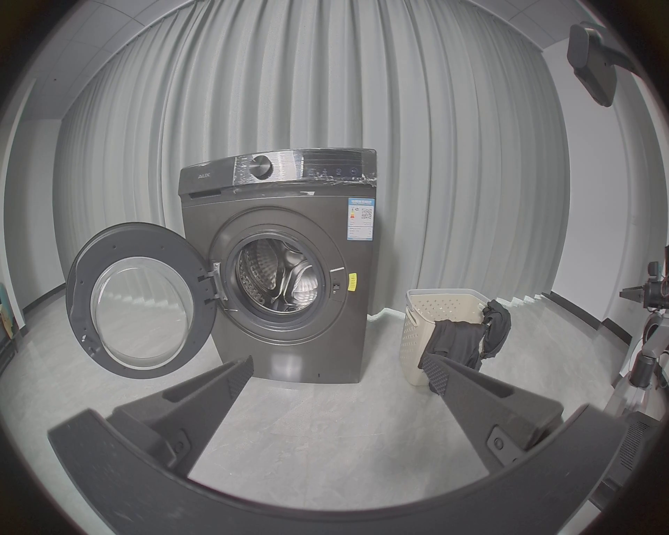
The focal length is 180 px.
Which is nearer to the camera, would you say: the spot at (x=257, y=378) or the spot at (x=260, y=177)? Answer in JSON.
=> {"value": "spot at (x=260, y=177)"}
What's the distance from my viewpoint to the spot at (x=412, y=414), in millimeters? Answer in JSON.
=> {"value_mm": 521}
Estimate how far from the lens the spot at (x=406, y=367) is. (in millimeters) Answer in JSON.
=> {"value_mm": 681}
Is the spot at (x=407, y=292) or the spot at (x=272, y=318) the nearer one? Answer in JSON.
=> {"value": "spot at (x=272, y=318)"}
